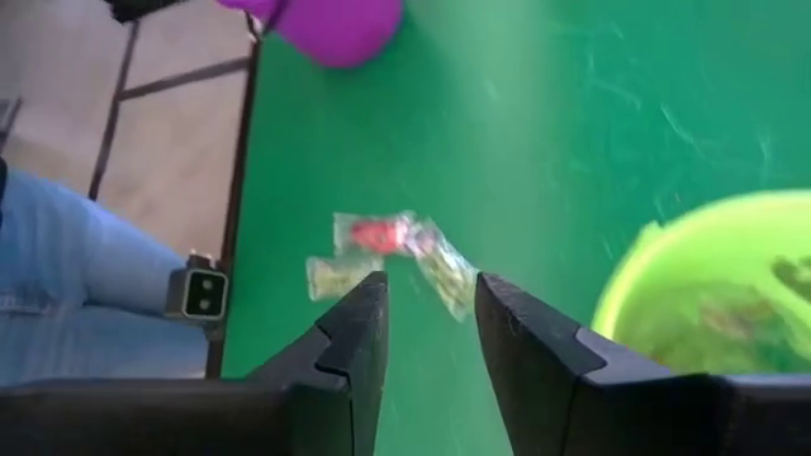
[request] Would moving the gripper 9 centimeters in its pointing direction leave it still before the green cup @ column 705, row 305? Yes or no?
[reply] yes
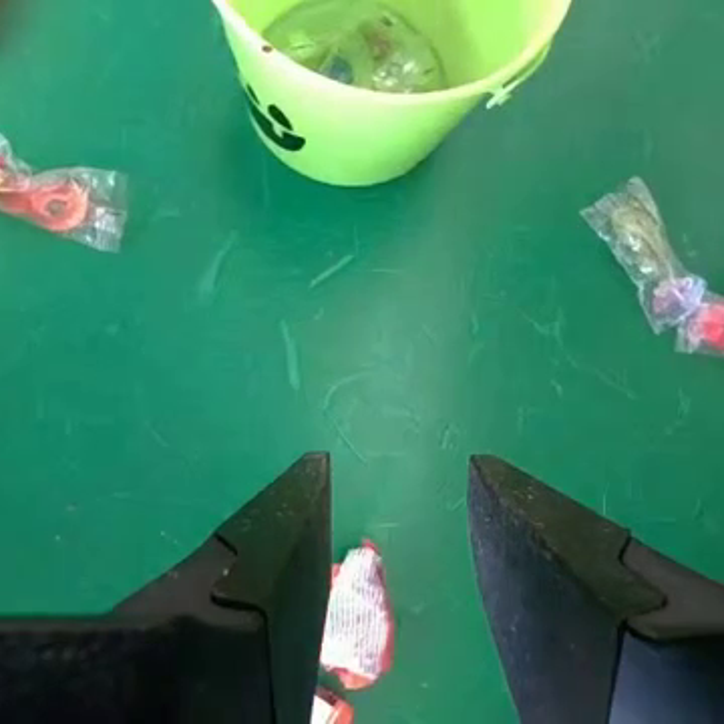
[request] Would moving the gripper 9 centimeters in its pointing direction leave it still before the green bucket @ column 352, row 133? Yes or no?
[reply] yes
